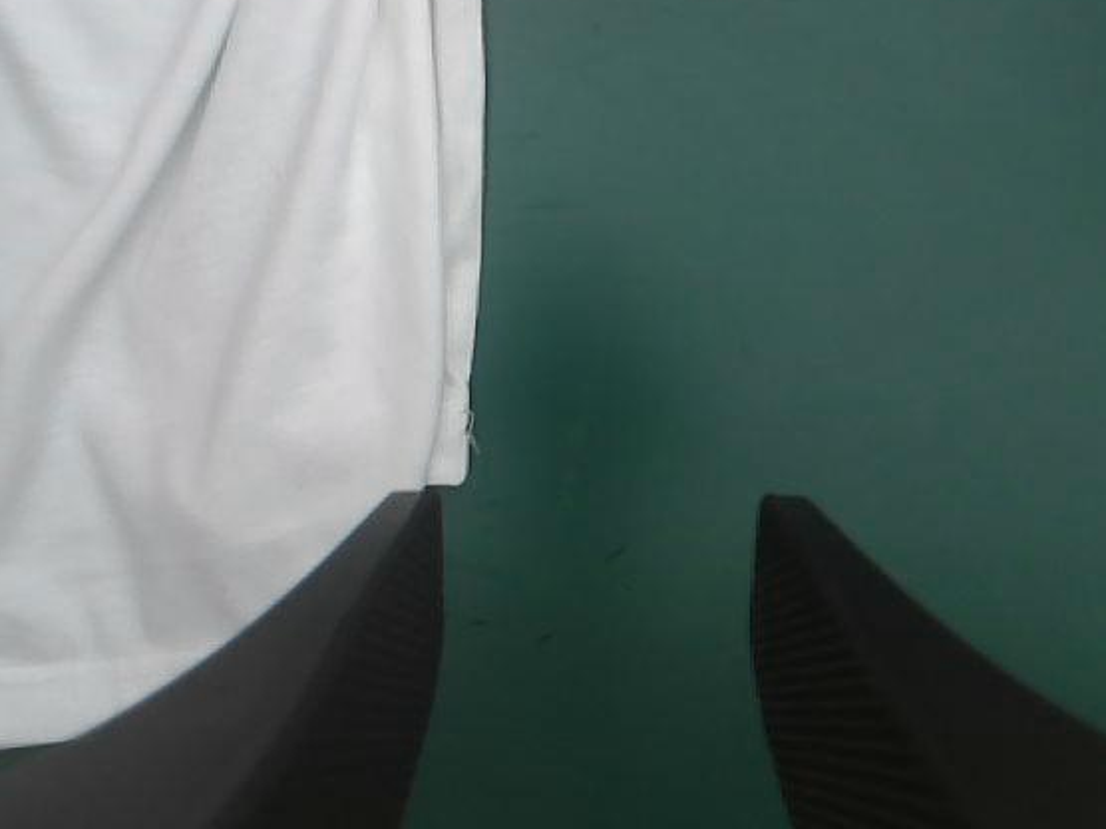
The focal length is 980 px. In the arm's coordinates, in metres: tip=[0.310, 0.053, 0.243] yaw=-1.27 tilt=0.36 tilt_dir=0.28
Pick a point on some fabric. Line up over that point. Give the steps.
Fabric: pixel (219, 72)
Where the gripper would land: (583, 416)
Offset right in the image ≈ -0.105 m
Offset up in the image ≈ 0.096 m
Image right, in the arm's axes = (cos(yaw), sin(yaw)) = (cos(-1.27), sin(-1.27)) = (0.296, -0.955)
Image up, in the arm's axes = (-sin(yaw), cos(yaw)) = (0.955, 0.296)
Move = offset right × image right + offset up × image up = -0.105 × (0.296, -0.955) + 0.096 × (0.955, 0.296) = (0.061, 0.129) m
New position = tip + move = (0.310, 0.053) + (0.061, 0.129) = (0.371, 0.182) m
Distance to move = √(0.061² + 0.129²) = 0.143 m
Lined up already (within 0.02 m)? 0.143 ≥ 0.02, so no
